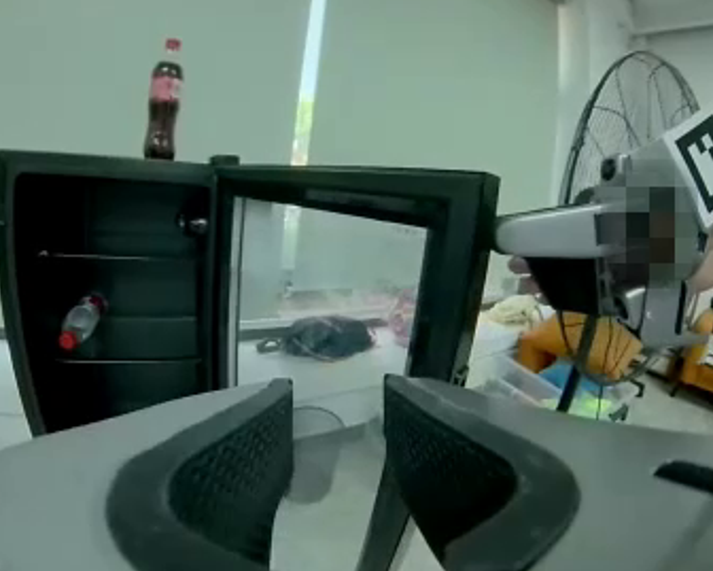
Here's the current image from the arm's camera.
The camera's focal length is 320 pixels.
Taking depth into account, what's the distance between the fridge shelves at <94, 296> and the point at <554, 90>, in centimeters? around 257.1 cm
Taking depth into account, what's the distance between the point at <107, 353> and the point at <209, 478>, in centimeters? around 86.7 cm
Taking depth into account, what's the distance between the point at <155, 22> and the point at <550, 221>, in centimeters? around 117.7 cm
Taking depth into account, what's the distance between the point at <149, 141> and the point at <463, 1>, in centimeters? around 162.9 cm
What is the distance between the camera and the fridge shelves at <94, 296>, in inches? around 24.9 in
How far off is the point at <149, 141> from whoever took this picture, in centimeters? around 47.4 cm
